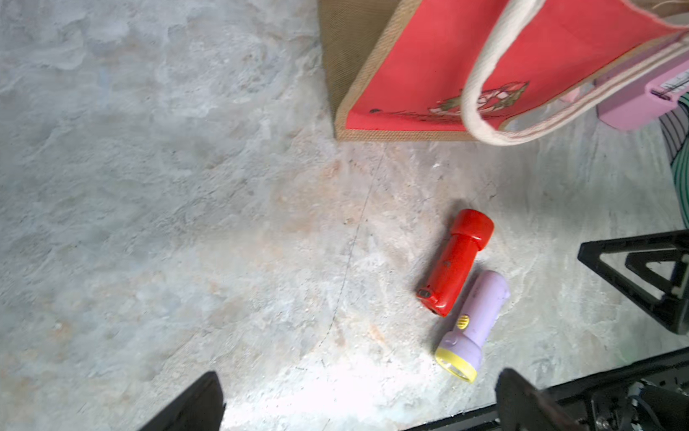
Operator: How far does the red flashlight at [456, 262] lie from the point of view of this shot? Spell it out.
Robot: Thirty-one centimetres
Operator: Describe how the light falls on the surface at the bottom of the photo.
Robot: A bright, whitish glare reflects off the surface near the bottom of the photo.
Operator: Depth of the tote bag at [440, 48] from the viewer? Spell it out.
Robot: Twenty-two centimetres
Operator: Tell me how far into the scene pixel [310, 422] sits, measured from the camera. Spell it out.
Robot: Twenty-eight centimetres
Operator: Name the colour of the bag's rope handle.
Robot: Off-white
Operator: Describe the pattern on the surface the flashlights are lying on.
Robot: It has a mottled, marble-like pattern in greys with faint brownish patches.
